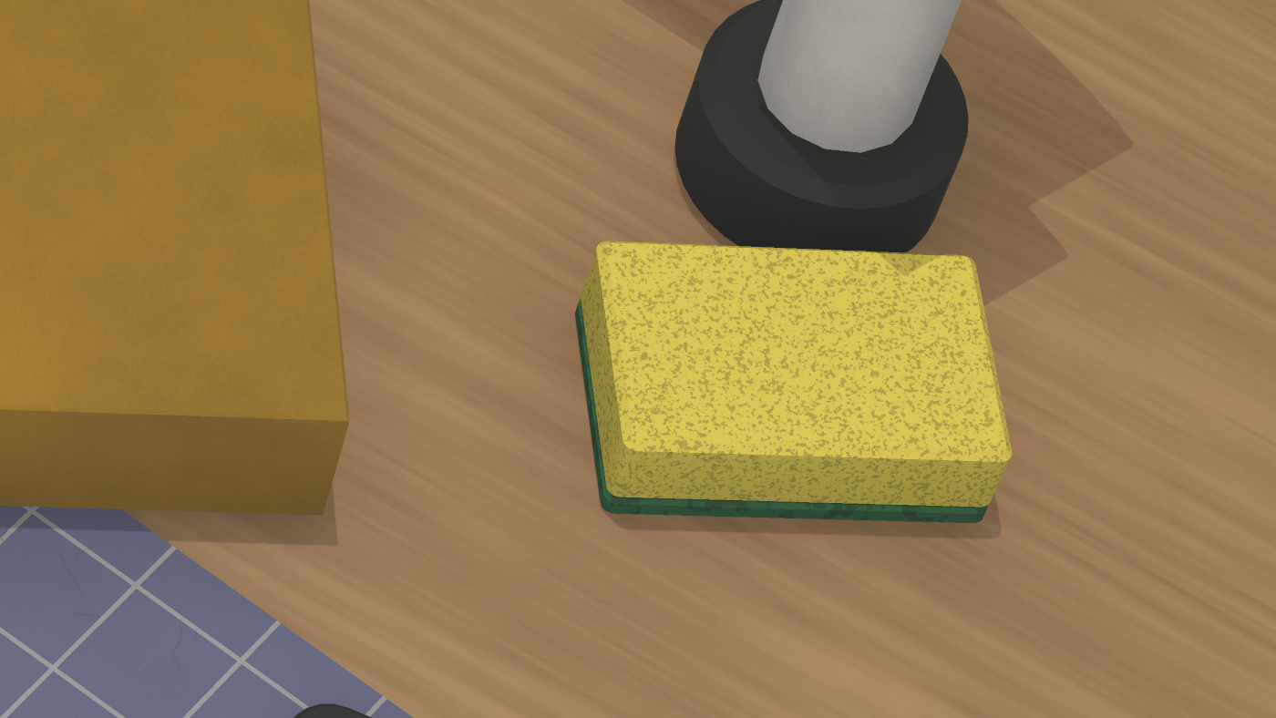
Checking: how far is the sponge at [790, 384] from my camera right now?

~122 centimetres.

is the camera less than 300 centimetres away from point [431, 211]
(Y/N)

Y.

distance camera point [900, 472]

~122 centimetres.

How far does the camera sit from point [24, 152]?

~119 centimetres.

If I'm looking through this camera, how far away is point [261, 128]?

~121 centimetres.

